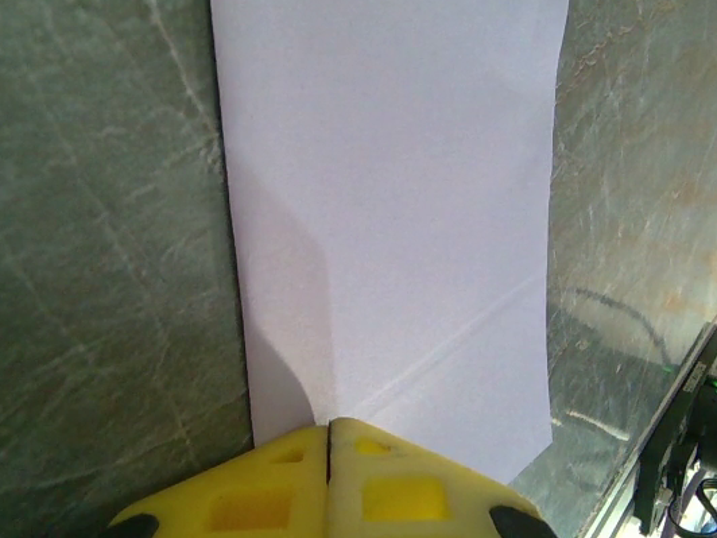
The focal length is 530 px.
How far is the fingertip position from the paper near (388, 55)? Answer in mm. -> Approximately 68 mm
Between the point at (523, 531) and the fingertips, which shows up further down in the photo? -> The point at (523, 531)
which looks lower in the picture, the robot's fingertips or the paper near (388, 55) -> The robot's fingertips
